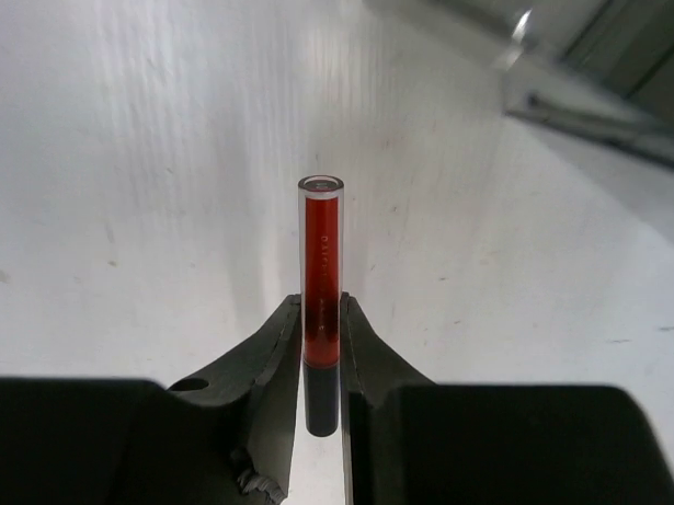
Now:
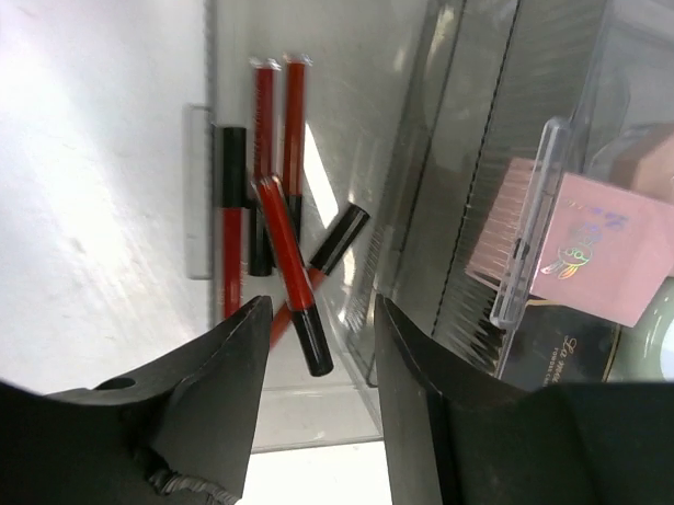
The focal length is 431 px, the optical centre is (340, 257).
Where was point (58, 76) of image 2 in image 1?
out of view
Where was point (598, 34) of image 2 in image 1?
out of view
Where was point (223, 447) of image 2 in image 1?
on the gripper
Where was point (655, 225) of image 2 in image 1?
out of view
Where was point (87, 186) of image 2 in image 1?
out of view
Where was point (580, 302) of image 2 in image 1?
out of view
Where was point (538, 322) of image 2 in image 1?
out of view
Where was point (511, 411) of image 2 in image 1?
on the gripper
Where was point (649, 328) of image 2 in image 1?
out of view
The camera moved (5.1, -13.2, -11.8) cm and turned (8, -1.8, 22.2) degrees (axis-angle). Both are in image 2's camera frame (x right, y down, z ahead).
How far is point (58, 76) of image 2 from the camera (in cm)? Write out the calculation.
Same point in image 1: out of view, so can't triangulate
Depth by eye ≈ 23.3 cm
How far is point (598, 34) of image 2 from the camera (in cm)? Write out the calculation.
Same point in image 1: out of view, so can't triangulate
Depth by eye ≈ 14.6 cm
